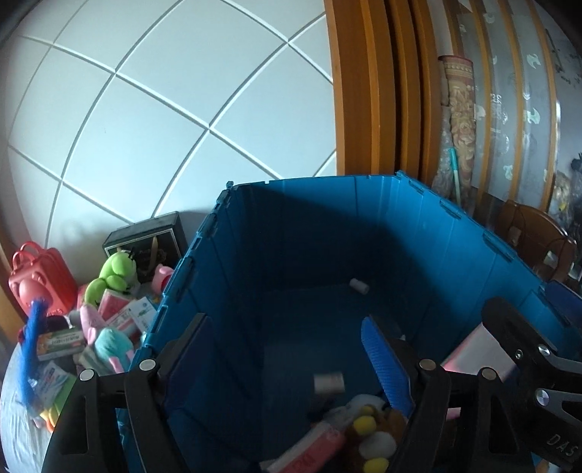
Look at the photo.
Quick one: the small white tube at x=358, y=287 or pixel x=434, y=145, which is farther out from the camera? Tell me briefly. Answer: Pixel x=434, y=145.
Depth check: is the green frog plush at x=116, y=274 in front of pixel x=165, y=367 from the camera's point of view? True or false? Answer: False.
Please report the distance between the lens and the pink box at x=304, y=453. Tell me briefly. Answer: Close to 18.9 cm.
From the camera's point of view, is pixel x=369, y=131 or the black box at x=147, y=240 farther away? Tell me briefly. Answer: Pixel x=369, y=131 is further.
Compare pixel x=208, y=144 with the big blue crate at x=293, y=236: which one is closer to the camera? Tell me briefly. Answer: The big blue crate at x=293, y=236 is closer to the camera.
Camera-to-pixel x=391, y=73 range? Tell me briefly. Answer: I'd estimate 62.0 cm.
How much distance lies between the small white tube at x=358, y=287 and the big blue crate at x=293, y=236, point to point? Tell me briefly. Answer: I get 21.6 cm.
